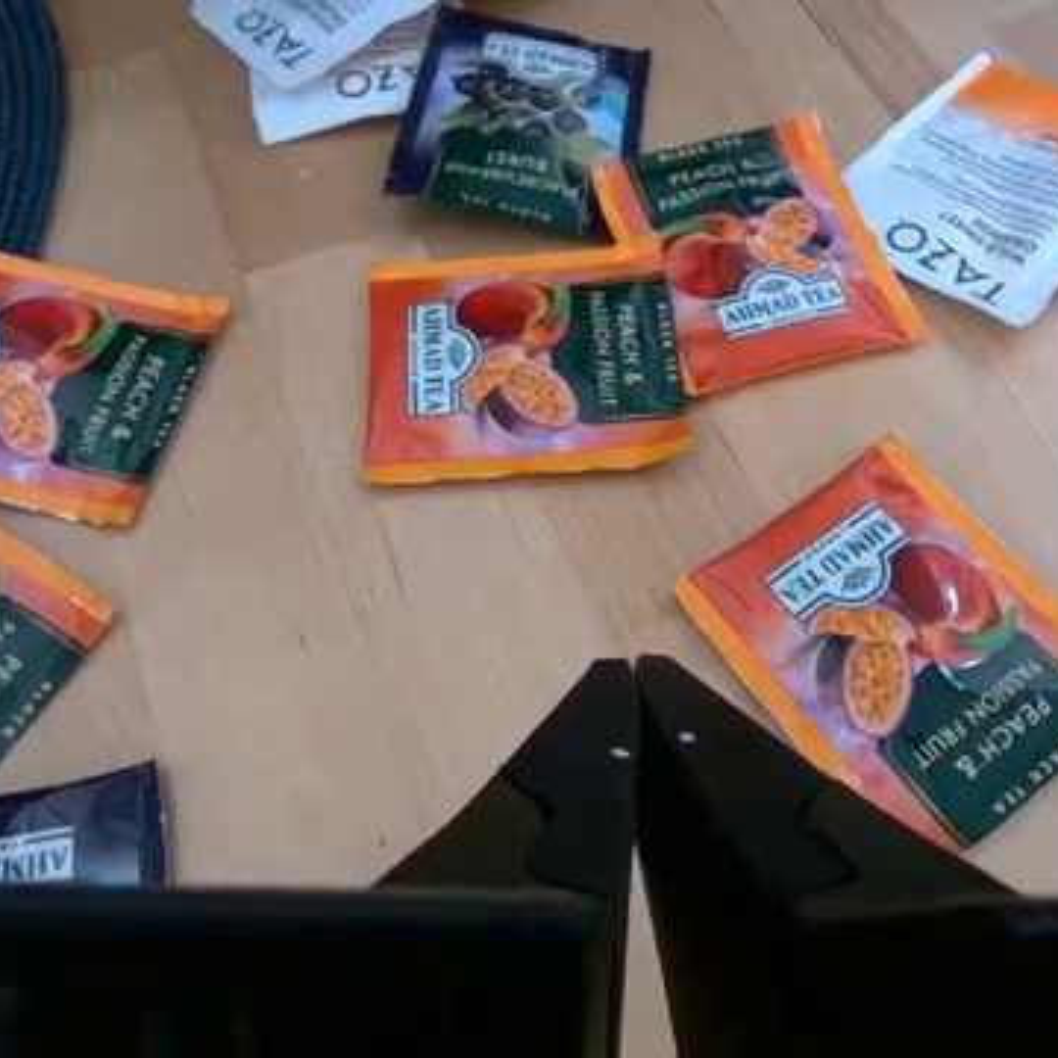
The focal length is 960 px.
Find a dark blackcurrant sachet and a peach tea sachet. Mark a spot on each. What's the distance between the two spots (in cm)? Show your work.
Dark blackcurrant sachet: at (524, 113), depth ≈ 26.7 cm
Peach tea sachet: at (936, 680), depth ≈ 19.2 cm
Gap in the image plane ≈ 17.1 cm
Depth gap = 26.7 - 19.2 = 7.5 cm
Straight-line distance = √(gap in the image plane² + depth gap²) = √(17.1² + 7.5²) = 18.7 cm
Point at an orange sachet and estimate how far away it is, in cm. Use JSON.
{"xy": [792, 304], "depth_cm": 23.5}
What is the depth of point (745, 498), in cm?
21.7
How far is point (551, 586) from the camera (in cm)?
20.9
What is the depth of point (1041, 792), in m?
0.19
